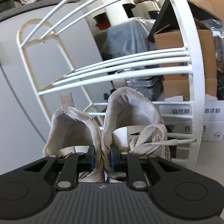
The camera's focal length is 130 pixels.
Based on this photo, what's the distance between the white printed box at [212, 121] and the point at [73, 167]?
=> 0.495 m
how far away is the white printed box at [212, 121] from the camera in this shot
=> 0.365 m
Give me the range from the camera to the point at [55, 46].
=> 0.467 m
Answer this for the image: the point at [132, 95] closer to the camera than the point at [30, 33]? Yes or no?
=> Yes
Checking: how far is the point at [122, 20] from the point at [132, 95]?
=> 0.727 m
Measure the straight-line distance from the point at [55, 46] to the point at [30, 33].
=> 0.255 m
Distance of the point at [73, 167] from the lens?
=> 0.070 m
